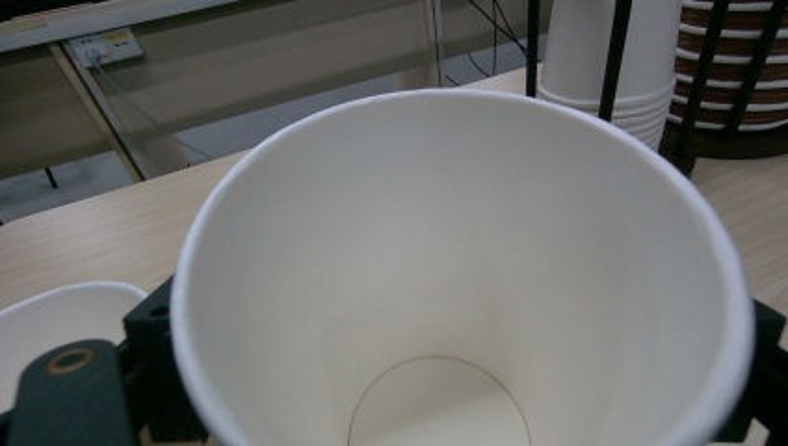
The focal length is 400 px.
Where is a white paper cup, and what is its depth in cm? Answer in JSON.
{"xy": [461, 277], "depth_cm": 12.0}
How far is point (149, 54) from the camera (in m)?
1.301
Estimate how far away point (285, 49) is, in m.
1.419
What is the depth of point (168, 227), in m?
0.305
